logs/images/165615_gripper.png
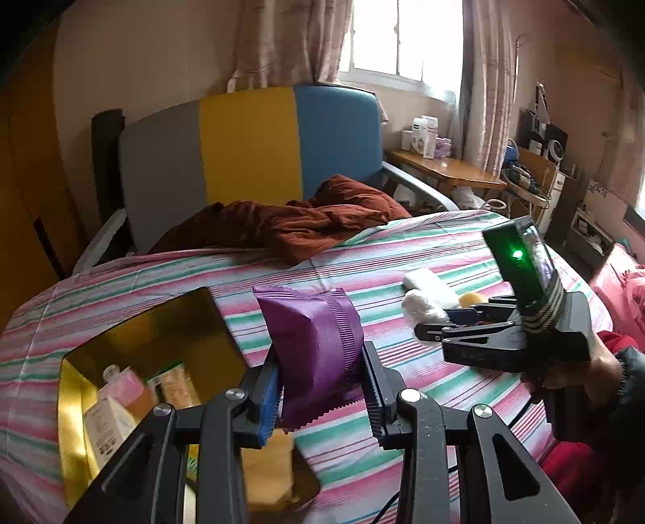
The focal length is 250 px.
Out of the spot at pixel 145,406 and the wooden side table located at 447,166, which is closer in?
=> spot at pixel 145,406
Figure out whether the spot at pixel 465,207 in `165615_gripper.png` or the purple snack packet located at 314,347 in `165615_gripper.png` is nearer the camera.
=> purple snack packet located at 314,347 in `165615_gripper.png`
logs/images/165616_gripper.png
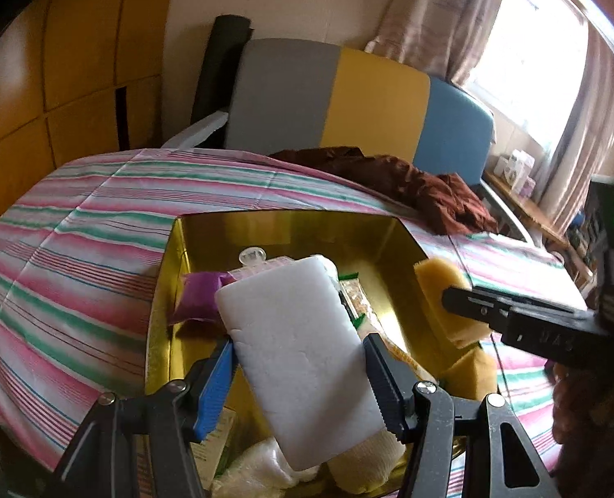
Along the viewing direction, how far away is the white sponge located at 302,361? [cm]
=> 10.1
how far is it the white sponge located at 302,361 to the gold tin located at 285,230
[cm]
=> 21.4
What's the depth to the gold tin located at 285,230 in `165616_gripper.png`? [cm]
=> 30.1
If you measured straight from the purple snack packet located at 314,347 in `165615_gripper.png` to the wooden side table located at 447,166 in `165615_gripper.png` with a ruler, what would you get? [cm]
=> 132.6
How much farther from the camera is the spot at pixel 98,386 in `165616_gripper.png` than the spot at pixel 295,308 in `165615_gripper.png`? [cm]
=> 3.6
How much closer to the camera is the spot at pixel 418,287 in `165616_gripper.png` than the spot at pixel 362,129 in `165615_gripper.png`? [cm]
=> 61.9
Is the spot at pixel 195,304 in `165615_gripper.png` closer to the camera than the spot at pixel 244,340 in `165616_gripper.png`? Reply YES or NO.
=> NO
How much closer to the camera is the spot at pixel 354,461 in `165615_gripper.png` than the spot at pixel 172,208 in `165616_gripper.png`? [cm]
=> 14.5
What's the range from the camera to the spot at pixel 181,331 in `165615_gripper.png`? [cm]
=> 31.0
